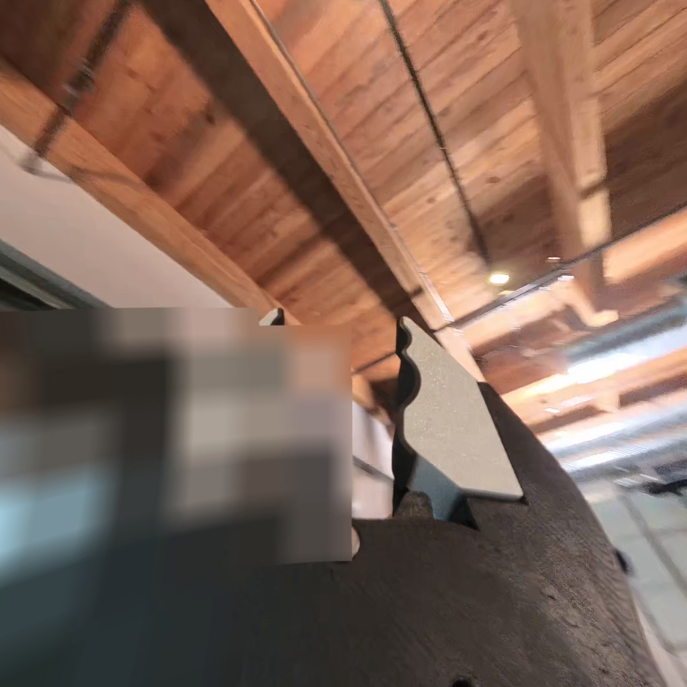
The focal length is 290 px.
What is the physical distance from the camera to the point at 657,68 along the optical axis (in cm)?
177.7

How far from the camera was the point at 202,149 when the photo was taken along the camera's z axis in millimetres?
1908

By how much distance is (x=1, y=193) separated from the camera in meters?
1.361

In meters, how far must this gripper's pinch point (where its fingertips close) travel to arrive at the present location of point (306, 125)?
1.832

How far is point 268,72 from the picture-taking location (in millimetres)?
1404

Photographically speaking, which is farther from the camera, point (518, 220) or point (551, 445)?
point (551, 445)

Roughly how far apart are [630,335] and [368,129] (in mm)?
2494

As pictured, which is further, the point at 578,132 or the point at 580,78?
the point at 578,132

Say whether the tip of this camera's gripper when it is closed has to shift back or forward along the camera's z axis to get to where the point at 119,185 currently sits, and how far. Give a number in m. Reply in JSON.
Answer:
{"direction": "forward", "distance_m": 1.710}

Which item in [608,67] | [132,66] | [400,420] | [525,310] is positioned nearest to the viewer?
[400,420]

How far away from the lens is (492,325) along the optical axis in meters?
3.179

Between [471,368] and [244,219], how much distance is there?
261.3 centimetres

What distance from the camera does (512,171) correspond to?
83.68 inches

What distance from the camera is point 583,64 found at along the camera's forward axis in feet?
4.775

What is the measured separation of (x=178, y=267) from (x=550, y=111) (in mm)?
2568

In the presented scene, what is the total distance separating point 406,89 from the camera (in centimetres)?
177.2

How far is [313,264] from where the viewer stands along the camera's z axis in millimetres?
2532

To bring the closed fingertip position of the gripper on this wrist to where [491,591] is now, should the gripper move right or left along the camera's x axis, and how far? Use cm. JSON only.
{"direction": "right", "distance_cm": 2.5}

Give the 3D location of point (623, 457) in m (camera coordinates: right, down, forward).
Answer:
(3.937, 1.603, 4.053)

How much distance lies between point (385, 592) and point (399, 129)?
94.06 inches

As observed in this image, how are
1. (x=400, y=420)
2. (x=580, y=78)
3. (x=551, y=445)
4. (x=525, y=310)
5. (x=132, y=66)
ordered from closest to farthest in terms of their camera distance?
(x=400, y=420) → (x=580, y=78) → (x=132, y=66) → (x=525, y=310) → (x=551, y=445)

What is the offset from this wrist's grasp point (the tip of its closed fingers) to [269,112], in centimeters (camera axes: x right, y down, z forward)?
(-45.7, -142.5, 164.6)

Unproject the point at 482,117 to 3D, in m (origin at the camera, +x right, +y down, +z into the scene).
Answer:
(0.909, -1.482, 1.891)

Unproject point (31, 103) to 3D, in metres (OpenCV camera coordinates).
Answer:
(-1.757, -1.350, 1.624)

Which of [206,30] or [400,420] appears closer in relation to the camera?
[400,420]

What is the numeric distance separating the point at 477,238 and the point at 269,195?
5.648ft

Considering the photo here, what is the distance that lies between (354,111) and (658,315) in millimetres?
2657
